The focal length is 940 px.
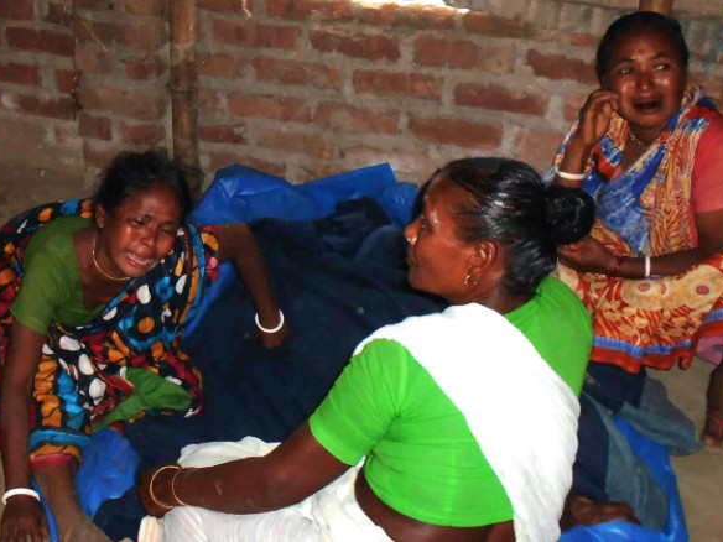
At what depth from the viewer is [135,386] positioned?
8.35 feet

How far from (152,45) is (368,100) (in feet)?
2.59

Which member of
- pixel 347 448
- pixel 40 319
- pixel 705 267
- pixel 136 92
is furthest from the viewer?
pixel 136 92

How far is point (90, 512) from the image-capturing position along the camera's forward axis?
231cm

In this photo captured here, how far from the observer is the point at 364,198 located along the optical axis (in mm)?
3366

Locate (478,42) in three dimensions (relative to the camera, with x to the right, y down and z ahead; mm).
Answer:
(392, -766, 3161)

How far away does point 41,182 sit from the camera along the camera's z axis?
383 centimetres

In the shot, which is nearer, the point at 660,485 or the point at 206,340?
the point at 660,485

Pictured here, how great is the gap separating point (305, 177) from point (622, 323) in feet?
4.67

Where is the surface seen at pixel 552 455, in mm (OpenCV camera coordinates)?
(330, 320, 1629)

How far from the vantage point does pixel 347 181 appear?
3.44 m

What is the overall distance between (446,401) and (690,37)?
77.1 inches

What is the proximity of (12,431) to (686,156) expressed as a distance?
1893 mm

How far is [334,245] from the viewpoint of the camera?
127 inches

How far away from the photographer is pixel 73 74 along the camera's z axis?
3692mm

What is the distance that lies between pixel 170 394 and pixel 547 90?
5.28 feet

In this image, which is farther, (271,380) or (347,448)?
(271,380)

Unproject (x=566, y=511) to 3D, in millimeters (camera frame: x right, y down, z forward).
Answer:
(483, 567, 2223)

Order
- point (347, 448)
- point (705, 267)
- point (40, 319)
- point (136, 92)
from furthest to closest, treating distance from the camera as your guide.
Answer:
1. point (136, 92)
2. point (705, 267)
3. point (40, 319)
4. point (347, 448)

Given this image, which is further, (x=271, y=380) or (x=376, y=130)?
(x=376, y=130)

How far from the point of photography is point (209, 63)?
3464mm

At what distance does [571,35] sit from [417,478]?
1956 millimetres

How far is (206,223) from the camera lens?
329cm
